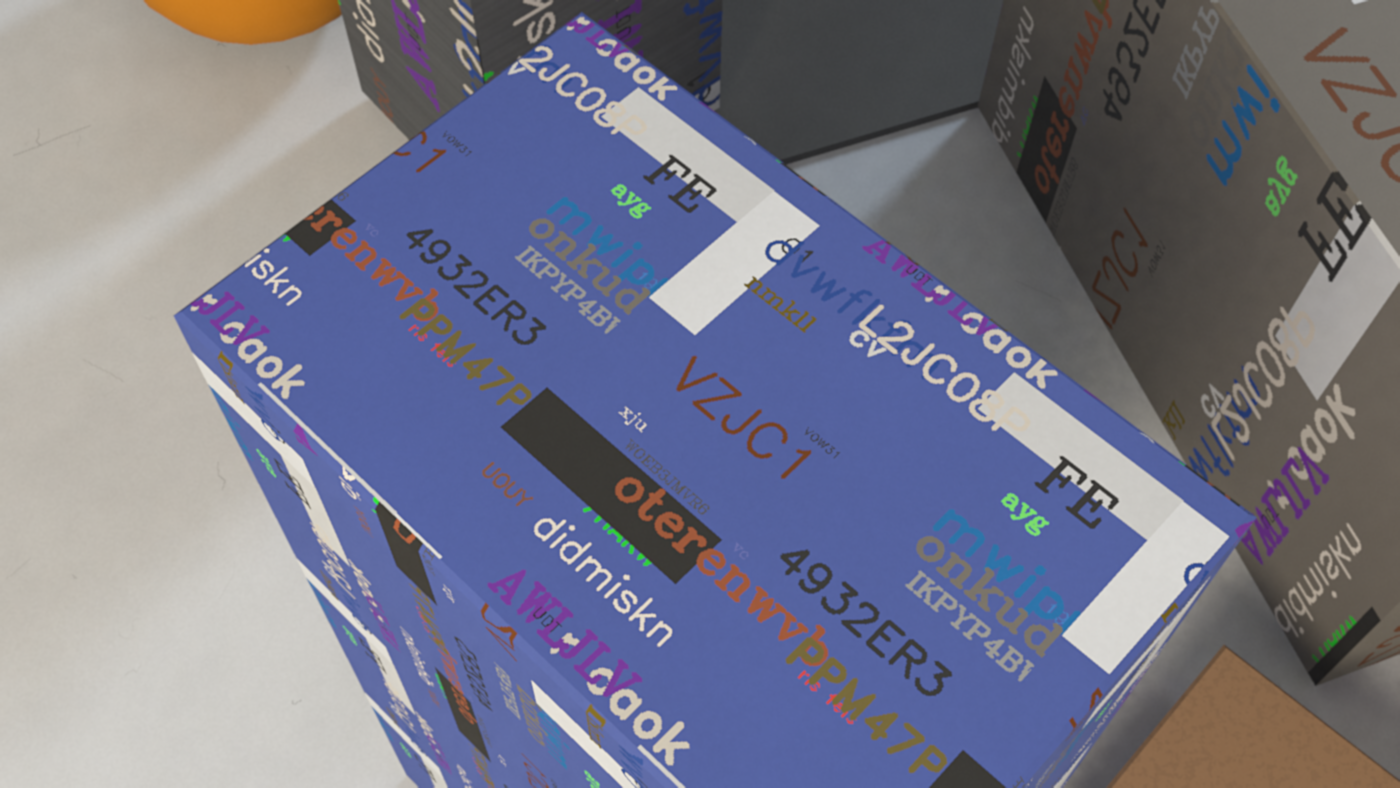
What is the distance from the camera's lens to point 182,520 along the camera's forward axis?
0.36 metres

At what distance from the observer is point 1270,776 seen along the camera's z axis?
0.30m

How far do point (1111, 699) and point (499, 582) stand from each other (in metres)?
0.07

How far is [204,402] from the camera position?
0.38 metres

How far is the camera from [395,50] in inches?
15.01

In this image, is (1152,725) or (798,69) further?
(798,69)

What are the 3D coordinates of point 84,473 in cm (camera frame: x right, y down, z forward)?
(-14.2, 1.8, 37.0)

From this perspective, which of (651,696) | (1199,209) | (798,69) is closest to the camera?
(651,696)

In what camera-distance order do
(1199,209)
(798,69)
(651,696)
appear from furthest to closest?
1. (798,69)
2. (1199,209)
3. (651,696)

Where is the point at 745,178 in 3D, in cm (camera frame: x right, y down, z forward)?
(0.5, -2.6, 19.1)

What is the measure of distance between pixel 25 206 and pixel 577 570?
297 millimetres

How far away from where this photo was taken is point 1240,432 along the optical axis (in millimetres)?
344

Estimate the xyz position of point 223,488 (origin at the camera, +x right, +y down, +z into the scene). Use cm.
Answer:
(-11.0, 2.2, 36.8)

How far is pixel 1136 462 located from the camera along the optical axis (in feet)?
0.56

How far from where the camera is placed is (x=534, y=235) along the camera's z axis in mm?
186

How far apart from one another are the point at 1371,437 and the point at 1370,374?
1.3cm

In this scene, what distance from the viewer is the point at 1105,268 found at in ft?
1.25

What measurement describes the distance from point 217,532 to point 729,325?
0.22 m

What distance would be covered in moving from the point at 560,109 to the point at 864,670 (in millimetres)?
79

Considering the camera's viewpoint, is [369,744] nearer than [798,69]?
Yes

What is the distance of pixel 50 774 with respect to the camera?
335 mm

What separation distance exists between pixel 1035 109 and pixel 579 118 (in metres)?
0.22
